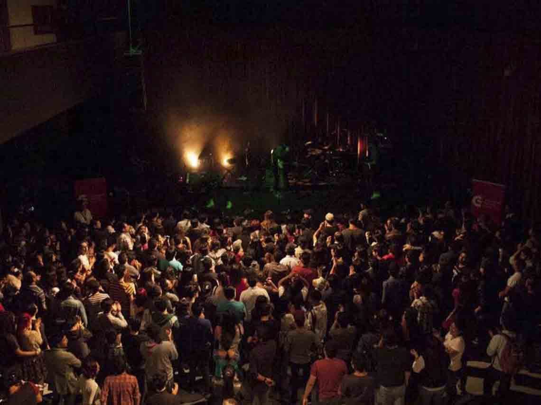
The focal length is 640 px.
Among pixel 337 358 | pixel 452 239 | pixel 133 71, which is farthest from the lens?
pixel 133 71

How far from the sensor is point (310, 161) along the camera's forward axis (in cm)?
1769

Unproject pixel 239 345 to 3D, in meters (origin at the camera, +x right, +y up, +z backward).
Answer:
(-0.37, -1.70, -7.65)

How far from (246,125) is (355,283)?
11154 millimetres

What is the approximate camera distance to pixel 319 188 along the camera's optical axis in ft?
54.4

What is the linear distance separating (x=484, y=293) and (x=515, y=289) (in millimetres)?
385

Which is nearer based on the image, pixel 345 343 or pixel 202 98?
pixel 345 343

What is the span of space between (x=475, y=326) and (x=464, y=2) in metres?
9.79

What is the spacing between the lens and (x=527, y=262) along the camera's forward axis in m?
9.00

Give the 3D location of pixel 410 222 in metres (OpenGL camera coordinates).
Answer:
(2.58, -0.36, -11.88)

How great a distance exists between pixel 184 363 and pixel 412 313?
273 cm

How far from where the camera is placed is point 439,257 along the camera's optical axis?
9.69 m

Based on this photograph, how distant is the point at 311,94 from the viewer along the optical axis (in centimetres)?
1831

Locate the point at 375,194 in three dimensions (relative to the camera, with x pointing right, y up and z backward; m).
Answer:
(2.60, 0.21, -15.99)

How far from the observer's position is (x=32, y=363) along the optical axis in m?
7.24

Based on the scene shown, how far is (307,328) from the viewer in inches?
294

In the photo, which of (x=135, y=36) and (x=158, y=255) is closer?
(x=158, y=255)

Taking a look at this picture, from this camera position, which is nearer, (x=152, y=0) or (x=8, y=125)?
(x=8, y=125)

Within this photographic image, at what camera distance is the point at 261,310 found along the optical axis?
23.8 ft

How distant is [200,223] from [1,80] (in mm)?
4232

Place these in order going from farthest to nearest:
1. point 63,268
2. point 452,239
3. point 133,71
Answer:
point 133,71, point 452,239, point 63,268

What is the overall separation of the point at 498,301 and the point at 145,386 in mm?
4581

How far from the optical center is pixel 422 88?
17.2 m
